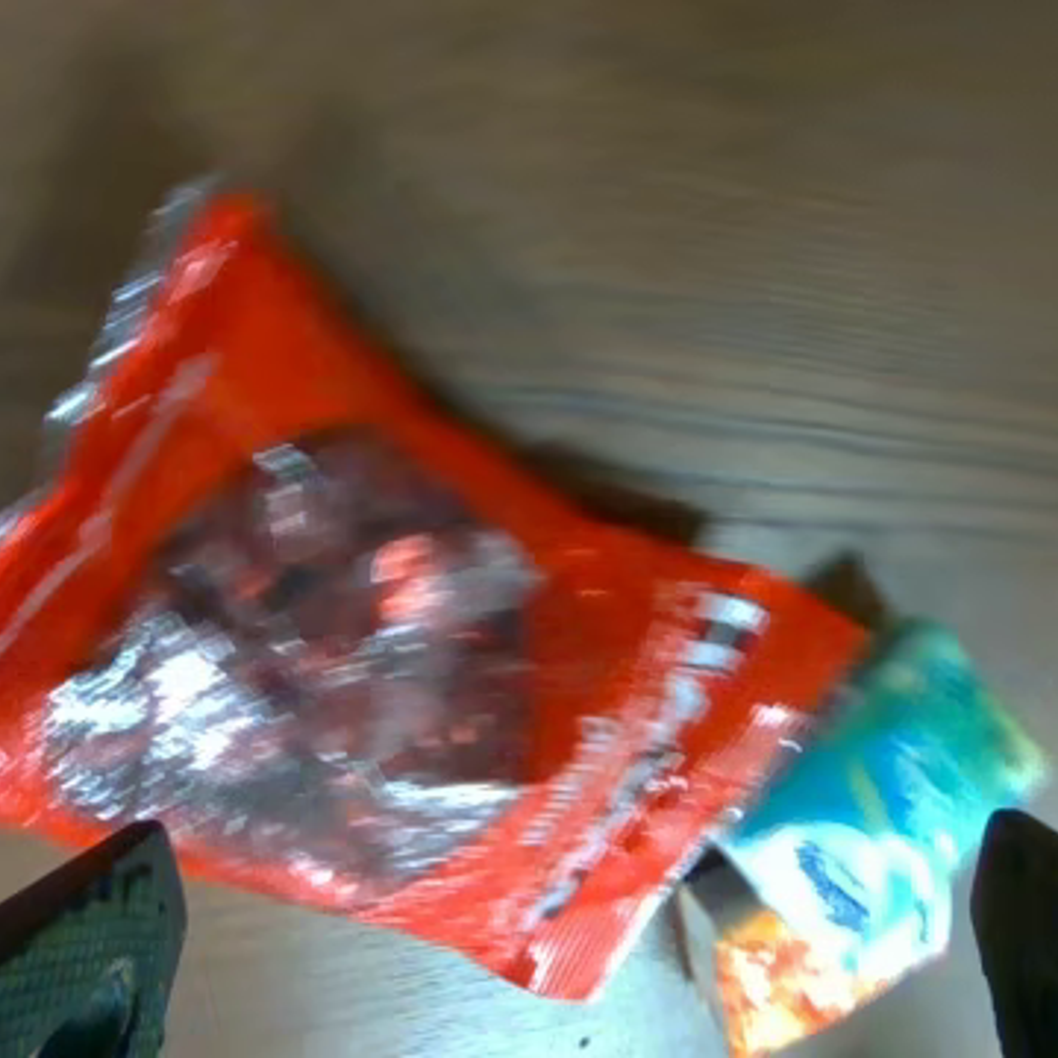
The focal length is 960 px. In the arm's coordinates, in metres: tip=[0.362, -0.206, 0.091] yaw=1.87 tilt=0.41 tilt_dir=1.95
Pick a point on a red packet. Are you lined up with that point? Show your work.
Red packet: at (345, 659)
Spot straight below the gripper: (404, 564)
Offset right in the picture ≈ -0.011 m
Offset up in the picture ≈ -0.015 m
Picture right, in the arm's axes = (cos(yaw), sin(yaw)) = (cos(1.87), sin(1.87)) = (-0.295, 0.956)
Picture up, in the arm's axes = (-sin(yaw), cos(yaw)) = (-0.956, -0.295)
Move = offset right × picture right + offset up × picture up = -0.011 × (-0.295, 0.956) + (-0.015) × (-0.956, -0.295) = (0.018, -0.006) m
Goal = tip + move = (0.362, -0.206) + (0.018, -0.006) = (0.380, -0.212) m
Length of the move = √(0.018² + (-0.006)²) = 0.019 m
Lined up (within 0.02 m)? 0.019 < 0.02, so yes
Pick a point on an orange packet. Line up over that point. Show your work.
Orange packet: at (598, 662)
Spot straight below the gripper: (404, 564)
Offset right in the picture ≈ 0.036 m
Offset up in the picture ≈ -0.029 m
Picture right, in the arm's axes = (cos(yaw), sin(yaw)) = (cos(1.87), sin(1.87)) = (-0.295, 0.956)
Picture up, in the arm's axes = (-sin(yaw), cos(yaw)) = (-0.956, -0.295)
Move = offset right × picture right + offset up × picture up = 0.036 × (-0.295, 0.956) + (-0.029) × (-0.956, -0.295) = (0.017, 0.043) m
Goal = tip + move = (0.362, -0.206) + (0.017, 0.043) = (0.379, -0.163) m
Length of the move = √(0.017² + 0.043²) = 0.046 m
Lined up before moving (within 0.02 m)? 0.046 ≥ 0.02, so no
